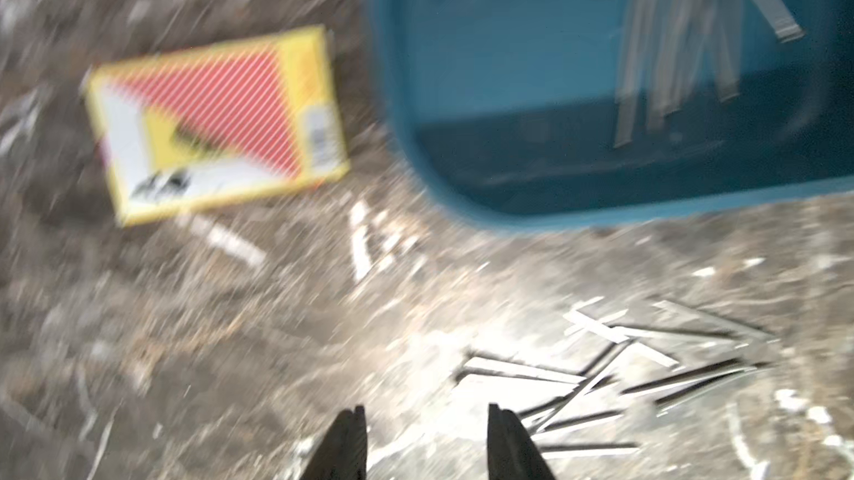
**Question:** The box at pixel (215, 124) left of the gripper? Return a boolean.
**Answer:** True

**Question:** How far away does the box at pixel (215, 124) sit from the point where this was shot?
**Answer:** 175 mm or so.

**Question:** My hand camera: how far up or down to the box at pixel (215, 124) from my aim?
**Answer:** Approximately 45 mm up.

